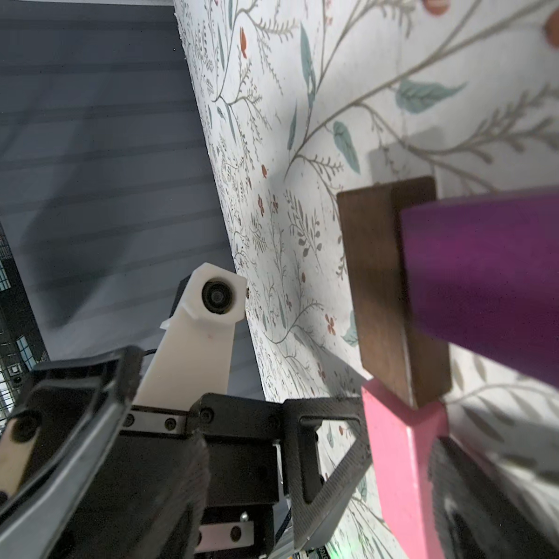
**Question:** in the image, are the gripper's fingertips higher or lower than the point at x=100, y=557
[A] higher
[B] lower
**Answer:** A

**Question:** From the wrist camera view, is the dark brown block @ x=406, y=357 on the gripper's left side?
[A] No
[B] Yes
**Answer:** A

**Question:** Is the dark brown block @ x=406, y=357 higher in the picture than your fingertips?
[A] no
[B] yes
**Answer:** B

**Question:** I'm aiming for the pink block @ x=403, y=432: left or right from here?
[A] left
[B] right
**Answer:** B

